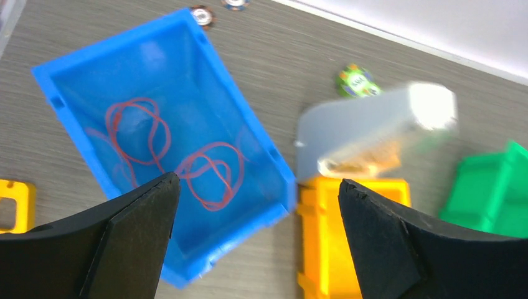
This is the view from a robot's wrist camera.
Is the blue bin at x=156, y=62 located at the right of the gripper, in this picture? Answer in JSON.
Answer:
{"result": false}
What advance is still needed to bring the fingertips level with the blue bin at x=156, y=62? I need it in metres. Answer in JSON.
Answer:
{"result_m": 0.189}
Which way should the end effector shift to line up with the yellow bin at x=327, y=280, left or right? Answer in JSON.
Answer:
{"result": "right"}
